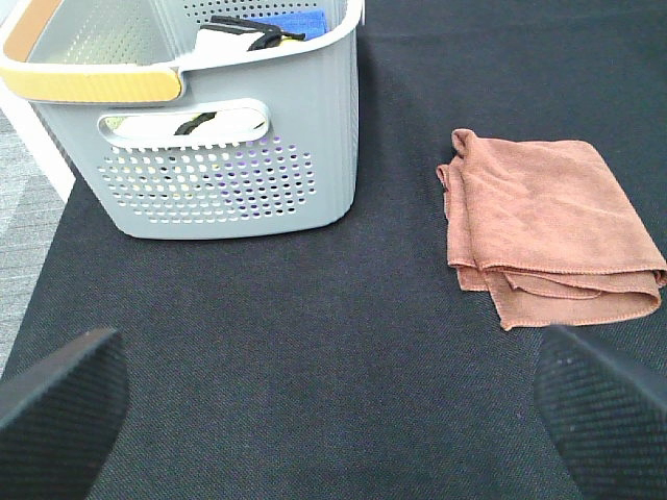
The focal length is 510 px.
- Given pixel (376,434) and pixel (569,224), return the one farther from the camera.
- From the camera's viewpoint, the farther of pixel (376,434) and pixel (569,224) is pixel (569,224).
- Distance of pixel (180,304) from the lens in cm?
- Seen from the camera, pixel (180,304) lies at a depth of 40.0 centimeters.
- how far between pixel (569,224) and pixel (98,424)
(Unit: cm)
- Measured in 3D, the distance from pixel (569,224) to pixel (98,424) is 37.2 centimeters.
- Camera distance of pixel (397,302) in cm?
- The distance between the lens and pixel (397,302) is 38.3 centimeters.
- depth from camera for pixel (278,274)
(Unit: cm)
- The photo places pixel (278,274) at a depth of 40.9 centimeters.
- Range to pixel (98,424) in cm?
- The photo places pixel (98,424) at a depth of 10.5 centimeters.
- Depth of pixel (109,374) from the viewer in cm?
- From the viewpoint of this photo, pixel (109,374) is 10.9 centimeters away.
